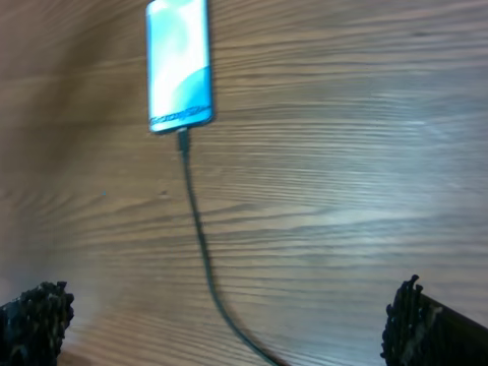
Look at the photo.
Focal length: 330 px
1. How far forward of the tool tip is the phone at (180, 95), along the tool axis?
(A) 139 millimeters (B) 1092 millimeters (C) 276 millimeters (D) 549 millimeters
(C) 276 millimeters
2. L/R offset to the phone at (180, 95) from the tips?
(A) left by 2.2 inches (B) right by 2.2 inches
(A) left by 2.2 inches
